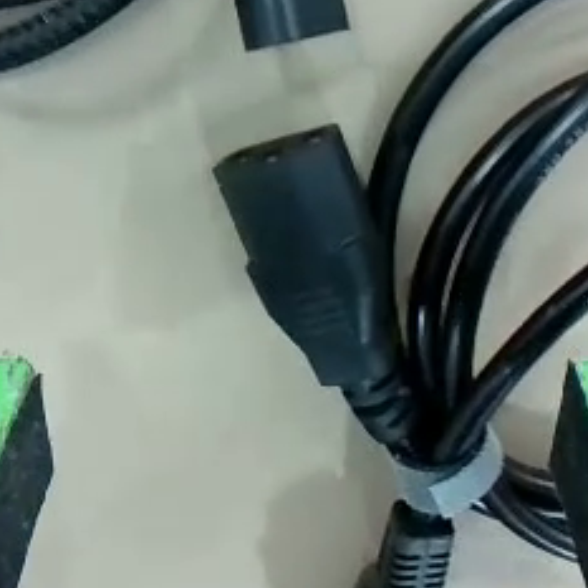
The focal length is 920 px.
(1) need width of the black plug at (309,258)
Measure in millimetres.
Solution: 23
(2) How far back from the lens is the black plug at (309,258), in millimetres?
Solution: 154
